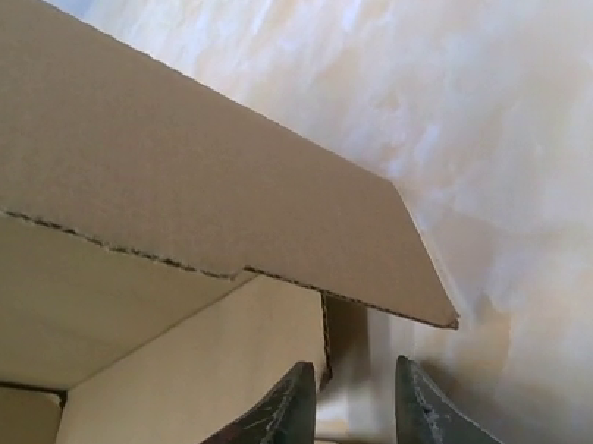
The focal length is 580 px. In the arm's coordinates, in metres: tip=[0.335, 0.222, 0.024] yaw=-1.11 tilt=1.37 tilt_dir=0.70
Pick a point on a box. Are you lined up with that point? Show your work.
Box: pixel (129, 249)
Going straight down, the gripper lands at: (393, 380)
Error right in the picture ≈ 0.028 m (as if seen from straight overhead; perspective puts the point's pixel left of the landing spot)
Error up in the picture ≈ 0.001 m
Picture right, in the arm's axes = (cos(yaw), sin(yaw)) = (cos(-1.11), sin(-1.11)) = (0.445, -0.896)
Picture up, in the arm's axes = (-sin(yaw), cos(yaw)) = (0.896, 0.445)
Move = error right · picture right + error up · picture up = 0.028 · (0.445, -0.896) + 0.001 · (0.896, 0.445) = (0.013, -0.025) m
New position = tip + move = (0.335, 0.222) + (0.013, -0.025) = (0.348, 0.197) m
Length of the move = √(0.013² + (-0.025)²) = 0.028 m
Lined up (within 0.02 m)? 0.028 ≥ 0.02, so no
